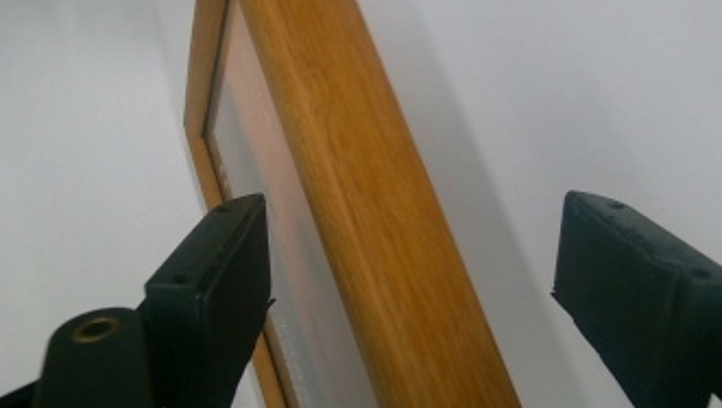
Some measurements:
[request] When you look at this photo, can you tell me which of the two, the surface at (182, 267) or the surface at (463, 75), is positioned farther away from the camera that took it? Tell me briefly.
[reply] The surface at (463, 75) is the more distant one.
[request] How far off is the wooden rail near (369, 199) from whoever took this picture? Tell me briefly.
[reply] Close to 6.8 centimeters.
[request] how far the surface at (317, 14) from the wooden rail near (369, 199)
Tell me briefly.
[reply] About 3.2 centimeters apart.
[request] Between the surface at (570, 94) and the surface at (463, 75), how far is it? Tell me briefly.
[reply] 4.9 centimeters or so.
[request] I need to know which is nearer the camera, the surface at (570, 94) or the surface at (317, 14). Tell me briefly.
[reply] That's the surface at (317, 14).
